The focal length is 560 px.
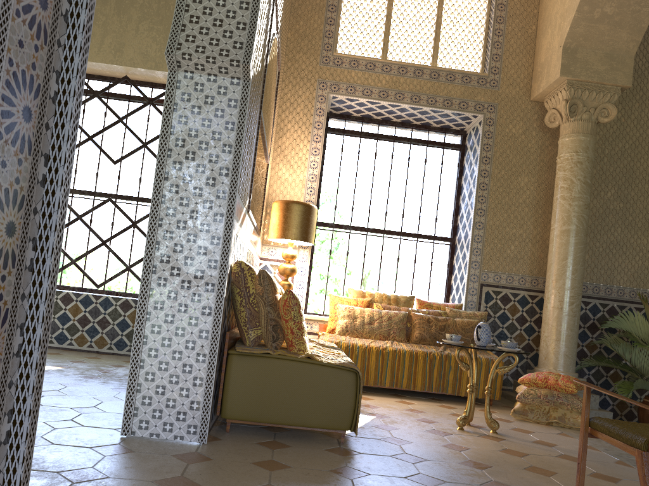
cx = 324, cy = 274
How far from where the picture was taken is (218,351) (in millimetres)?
4701

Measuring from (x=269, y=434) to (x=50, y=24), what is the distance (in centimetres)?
453

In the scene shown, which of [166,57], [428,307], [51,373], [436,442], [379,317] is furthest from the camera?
[428,307]

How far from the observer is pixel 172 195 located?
4724 millimetres

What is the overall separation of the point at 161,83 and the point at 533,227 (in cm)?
729

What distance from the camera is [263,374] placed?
507 centimetres

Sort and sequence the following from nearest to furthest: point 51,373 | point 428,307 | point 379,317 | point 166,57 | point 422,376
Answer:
1. point 166,57
2. point 51,373
3. point 422,376
4. point 379,317
5. point 428,307

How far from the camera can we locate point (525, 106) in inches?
400

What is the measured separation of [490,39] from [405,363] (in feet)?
20.3

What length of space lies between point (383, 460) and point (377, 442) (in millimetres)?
616

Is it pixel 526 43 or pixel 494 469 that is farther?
pixel 526 43

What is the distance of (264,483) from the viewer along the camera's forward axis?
386 centimetres

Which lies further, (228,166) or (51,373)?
(51,373)

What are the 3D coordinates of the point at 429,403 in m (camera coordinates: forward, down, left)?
(8.16, 1.88, -1.53)

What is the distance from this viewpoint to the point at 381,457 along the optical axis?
16.0ft

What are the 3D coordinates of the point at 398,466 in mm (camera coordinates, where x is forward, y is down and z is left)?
(4668, 1598, -620)

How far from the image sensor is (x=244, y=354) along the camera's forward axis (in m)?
5.09

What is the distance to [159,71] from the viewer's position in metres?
9.78

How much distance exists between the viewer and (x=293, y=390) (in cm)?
508

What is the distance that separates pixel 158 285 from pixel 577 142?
7.54 meters

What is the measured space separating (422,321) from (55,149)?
324 inches

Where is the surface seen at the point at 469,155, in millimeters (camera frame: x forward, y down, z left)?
(10648, -2248, -2760)

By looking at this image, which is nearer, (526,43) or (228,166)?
(228,166)
